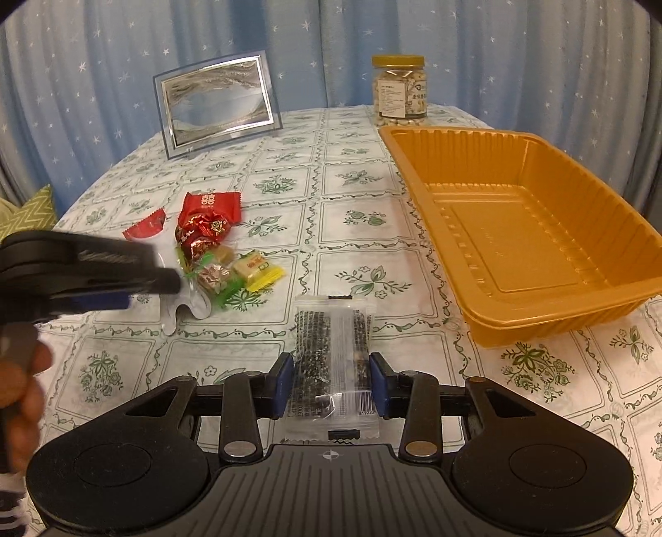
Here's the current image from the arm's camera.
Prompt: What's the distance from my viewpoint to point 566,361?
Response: 155 millimetres

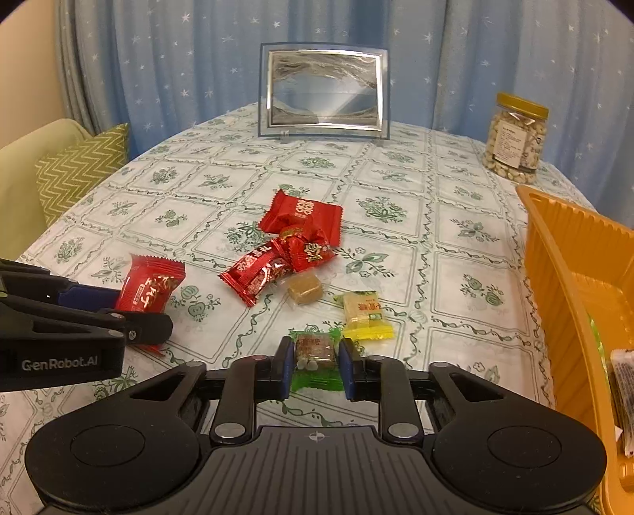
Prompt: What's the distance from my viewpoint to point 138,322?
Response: 139 millimetres

